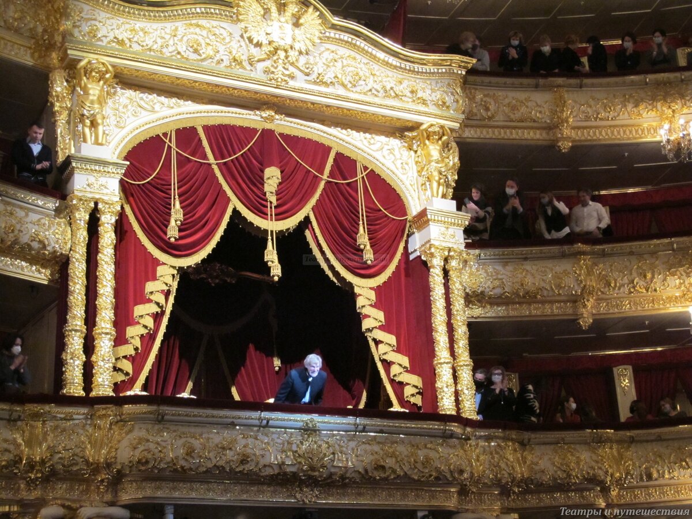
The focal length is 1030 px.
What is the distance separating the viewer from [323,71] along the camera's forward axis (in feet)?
40.5

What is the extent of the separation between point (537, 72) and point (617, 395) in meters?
4.95

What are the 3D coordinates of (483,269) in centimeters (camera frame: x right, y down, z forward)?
(183, 13, 1373)

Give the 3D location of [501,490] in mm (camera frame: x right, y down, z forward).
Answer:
(1715, 2549, 11391)

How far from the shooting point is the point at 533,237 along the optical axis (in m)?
14.4

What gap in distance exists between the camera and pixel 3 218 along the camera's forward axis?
33.9 ft

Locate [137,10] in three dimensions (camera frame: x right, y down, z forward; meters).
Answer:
(-2.30, -2.75, 11.41)

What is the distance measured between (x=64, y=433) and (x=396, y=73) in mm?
6129

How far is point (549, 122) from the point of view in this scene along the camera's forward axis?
1478cm

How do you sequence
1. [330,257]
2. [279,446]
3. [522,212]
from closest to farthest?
1. [279,446]
2. [330,257]
3. [522,212]

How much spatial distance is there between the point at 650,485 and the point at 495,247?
3657mm

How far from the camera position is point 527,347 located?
50.4 ft

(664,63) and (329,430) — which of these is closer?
(329,430)

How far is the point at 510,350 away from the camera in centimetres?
1545

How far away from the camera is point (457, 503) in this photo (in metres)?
11.0

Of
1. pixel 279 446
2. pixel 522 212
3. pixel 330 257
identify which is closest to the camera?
pixel 279 446

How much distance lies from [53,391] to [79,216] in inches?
69.9

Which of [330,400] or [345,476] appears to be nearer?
[345,476]

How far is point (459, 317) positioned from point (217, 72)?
4007 millimetres

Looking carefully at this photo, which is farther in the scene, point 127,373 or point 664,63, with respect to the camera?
point 664,63

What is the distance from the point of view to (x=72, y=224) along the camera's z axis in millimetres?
10406

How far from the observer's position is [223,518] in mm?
10477

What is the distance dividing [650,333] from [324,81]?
20.9 feet
